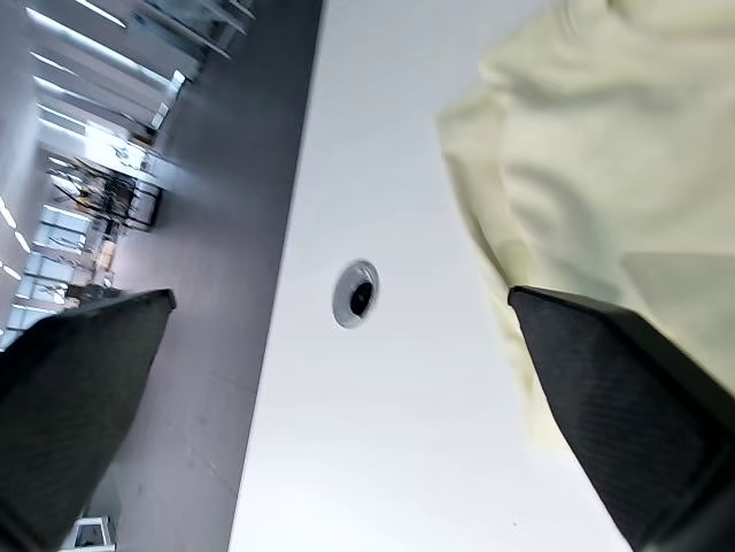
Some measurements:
Q: i need the depth for pixel (343,468)
(in cm)
A: ~29.0 cm
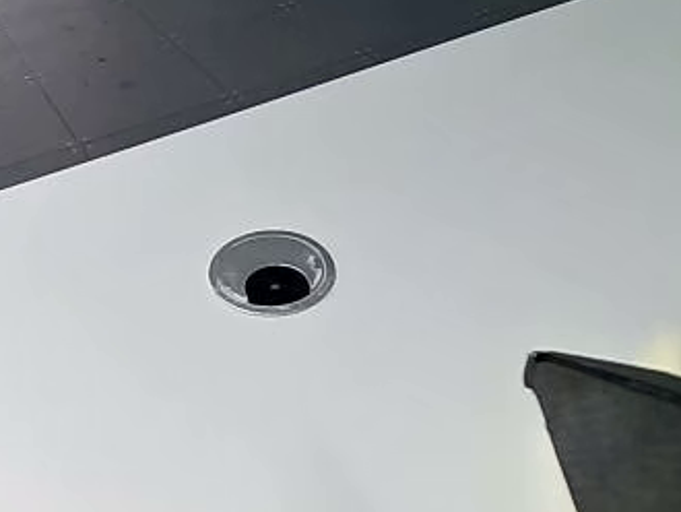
Q: i need the depth for the grommet seen at (273,275)
(in cm)
A: ~31.6 cm
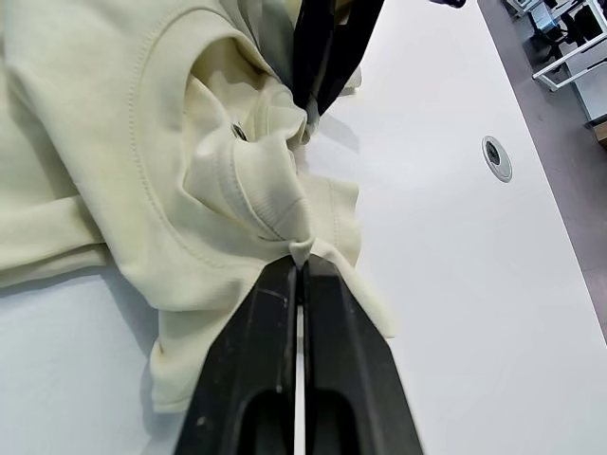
Q: i need the depth for pixel (285,178)
(in cm)
A: ~10.3 cm
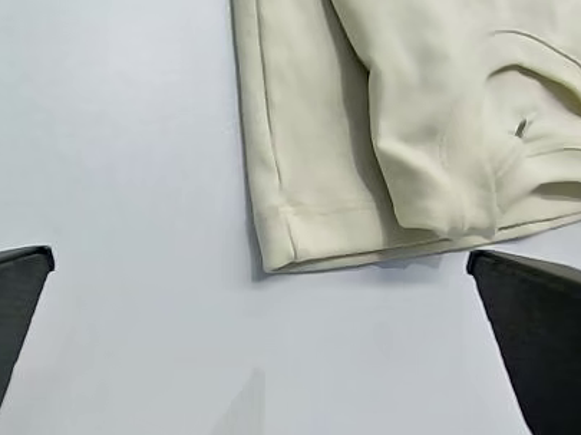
Q: i need the depth for the T-shirt seen at (452,50)
(in cm)
A: ~19.4 cm
